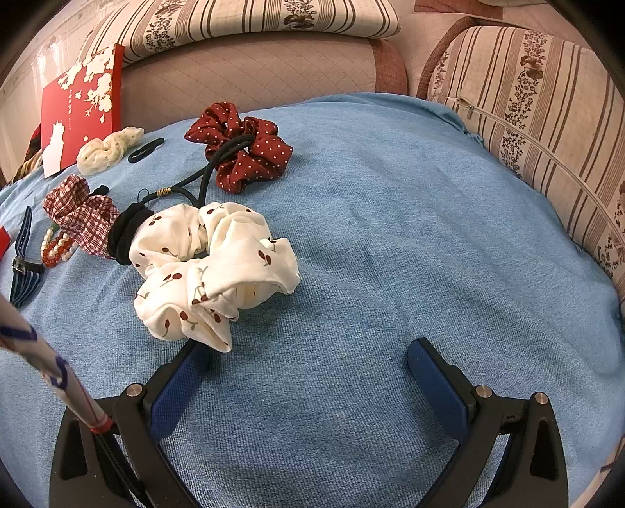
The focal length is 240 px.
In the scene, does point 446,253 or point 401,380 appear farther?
point 446,253

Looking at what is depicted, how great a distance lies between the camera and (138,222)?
102 mm

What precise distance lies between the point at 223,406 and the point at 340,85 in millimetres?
545

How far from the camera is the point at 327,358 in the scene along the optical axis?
10.0 cm

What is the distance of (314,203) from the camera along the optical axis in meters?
0.166

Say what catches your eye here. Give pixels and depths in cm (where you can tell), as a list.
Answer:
- plaid scrunchie (81, 215)
- white cherry-print scrunchie (211, 269): 7.8 cm
- dark red dotted scrunchie (244, 146): 16.8 cm
- black hair tie (206, 172)

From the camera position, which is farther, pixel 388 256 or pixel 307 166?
pixel 307 166

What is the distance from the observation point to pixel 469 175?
8.33 inches

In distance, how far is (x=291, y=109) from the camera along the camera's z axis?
13.84 inches

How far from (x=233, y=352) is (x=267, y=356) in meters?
0.016

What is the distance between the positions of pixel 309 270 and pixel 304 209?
0.175 feet

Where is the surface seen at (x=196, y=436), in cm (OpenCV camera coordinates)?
(-4.7, 7.0, 7.4)

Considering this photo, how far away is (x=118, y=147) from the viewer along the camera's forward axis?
0.232 meters

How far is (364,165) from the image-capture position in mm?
200

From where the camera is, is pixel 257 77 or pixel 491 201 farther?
pixel 257 77

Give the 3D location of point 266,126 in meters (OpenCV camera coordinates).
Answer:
(-0.036, -0.123, 0.178)

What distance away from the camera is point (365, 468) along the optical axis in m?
0.068

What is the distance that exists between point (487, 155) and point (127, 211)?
49.4 centimetres
